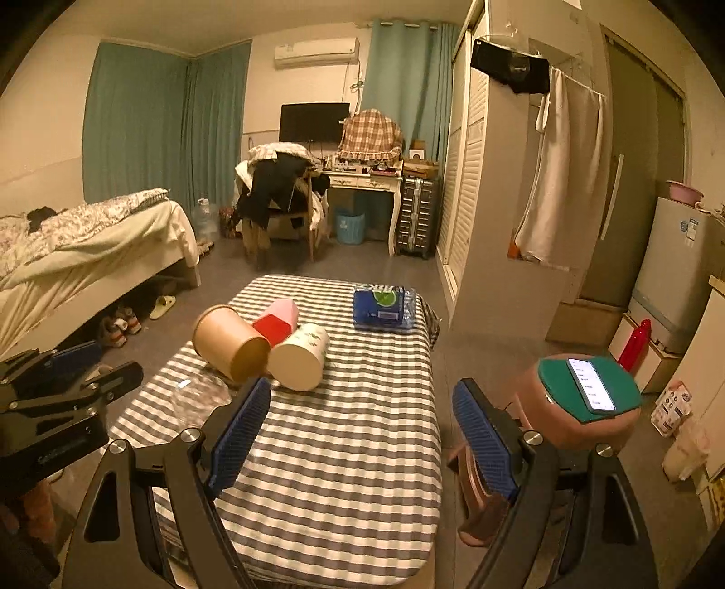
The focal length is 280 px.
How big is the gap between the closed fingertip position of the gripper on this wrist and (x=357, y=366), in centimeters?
27.4

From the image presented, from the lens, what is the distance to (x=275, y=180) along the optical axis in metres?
1.54

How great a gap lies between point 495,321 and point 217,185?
10.995 ft

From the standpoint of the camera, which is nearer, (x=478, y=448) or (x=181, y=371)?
(x=478, y=448)

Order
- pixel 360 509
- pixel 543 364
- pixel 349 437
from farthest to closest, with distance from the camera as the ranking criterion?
pixel 543 364
pixel 349 437
pixel 360 509

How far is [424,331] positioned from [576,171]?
119.6 cm

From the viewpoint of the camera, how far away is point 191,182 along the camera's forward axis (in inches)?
115.75

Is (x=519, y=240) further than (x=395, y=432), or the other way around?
(x=519, y=240)

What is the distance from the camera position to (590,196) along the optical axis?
95.1 cm

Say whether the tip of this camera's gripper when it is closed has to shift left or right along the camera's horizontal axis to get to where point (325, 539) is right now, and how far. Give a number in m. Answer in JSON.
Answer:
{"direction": "left", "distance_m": 0.033}

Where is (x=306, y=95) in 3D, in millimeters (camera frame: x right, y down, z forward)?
(-581, -2161, 2263)

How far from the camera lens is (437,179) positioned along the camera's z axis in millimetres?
2402

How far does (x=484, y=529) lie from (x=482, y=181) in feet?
4.19

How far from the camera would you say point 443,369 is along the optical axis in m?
1.19

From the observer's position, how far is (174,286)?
1.59 meters

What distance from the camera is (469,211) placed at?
1.45m

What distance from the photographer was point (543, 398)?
0.42m

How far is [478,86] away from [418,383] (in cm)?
183.4

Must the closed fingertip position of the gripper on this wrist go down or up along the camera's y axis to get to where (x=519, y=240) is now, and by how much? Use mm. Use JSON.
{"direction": "up", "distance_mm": 339}

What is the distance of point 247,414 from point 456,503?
0.83 metres

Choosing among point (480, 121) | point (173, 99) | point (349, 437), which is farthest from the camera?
point (173, 99)

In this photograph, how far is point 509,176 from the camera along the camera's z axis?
104.5 cm

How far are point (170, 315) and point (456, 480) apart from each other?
5.327 feet

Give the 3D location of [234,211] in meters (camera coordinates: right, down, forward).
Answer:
(-0.979, -0.713, 1.911)

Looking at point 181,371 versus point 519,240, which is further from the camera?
point 519,240

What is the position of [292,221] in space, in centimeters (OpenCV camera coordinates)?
(-63.7, -75.5, 240.9)

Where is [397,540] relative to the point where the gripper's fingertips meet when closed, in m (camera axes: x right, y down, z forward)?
(0.030, 0.173, 0.051)
